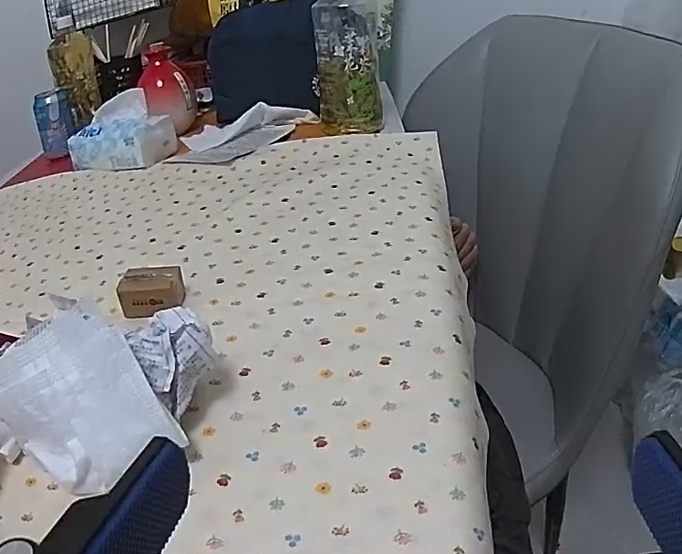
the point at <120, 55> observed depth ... 95.7 cm
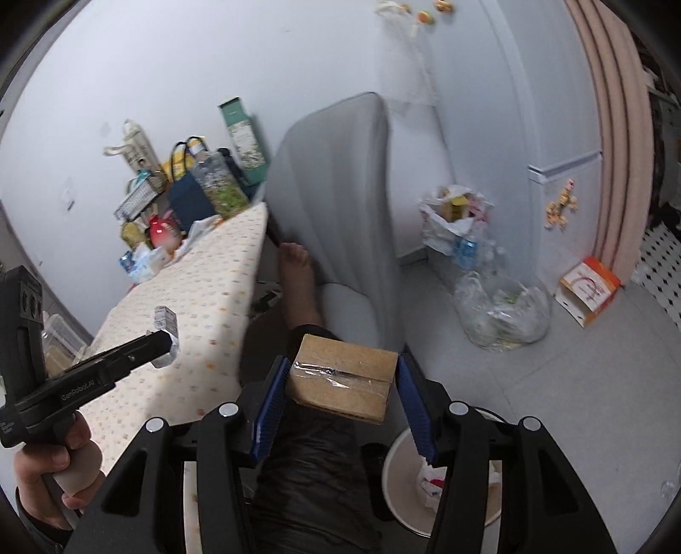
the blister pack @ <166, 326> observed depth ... 17.0 cm
